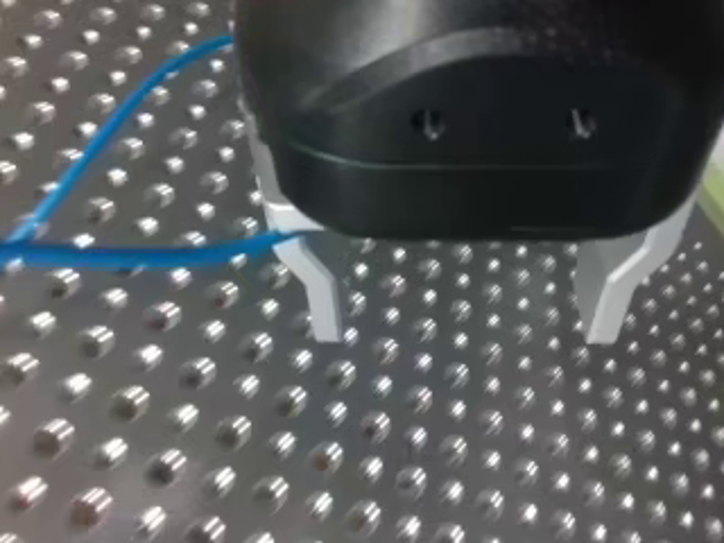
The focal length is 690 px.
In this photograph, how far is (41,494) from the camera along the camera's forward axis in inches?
6.59

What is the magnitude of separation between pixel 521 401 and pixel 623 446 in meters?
0.046

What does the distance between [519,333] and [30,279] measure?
167 millimetres

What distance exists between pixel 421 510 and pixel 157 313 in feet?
0.321

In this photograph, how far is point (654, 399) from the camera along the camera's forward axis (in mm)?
274

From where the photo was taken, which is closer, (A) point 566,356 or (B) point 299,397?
(B) point 299,397

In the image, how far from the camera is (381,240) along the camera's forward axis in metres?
0.259

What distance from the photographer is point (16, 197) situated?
0.208 m

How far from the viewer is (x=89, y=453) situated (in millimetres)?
177

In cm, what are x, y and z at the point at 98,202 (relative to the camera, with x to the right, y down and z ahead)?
(-8.0, -2.1, 21.7)

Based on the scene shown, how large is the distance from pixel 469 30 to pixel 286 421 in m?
0.153

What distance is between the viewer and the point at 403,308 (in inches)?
9.65

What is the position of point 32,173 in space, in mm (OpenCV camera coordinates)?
(-98, -29, 215)

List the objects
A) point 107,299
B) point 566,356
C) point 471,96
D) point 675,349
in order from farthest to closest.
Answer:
point 675,349, point 566,356, point 107,299, point 471,96

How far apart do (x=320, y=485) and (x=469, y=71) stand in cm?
15.1

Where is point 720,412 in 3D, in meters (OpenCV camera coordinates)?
(0.155, 0.061, 0.287)

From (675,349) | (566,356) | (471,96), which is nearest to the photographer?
(471,96)

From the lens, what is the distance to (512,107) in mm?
75

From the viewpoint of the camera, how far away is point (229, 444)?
0.192 meters

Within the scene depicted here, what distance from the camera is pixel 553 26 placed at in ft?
0.227

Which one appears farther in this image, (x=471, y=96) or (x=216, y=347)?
(x=216, y=347)

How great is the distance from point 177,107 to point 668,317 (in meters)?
0.229

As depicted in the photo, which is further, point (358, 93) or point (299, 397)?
point (299, 397)
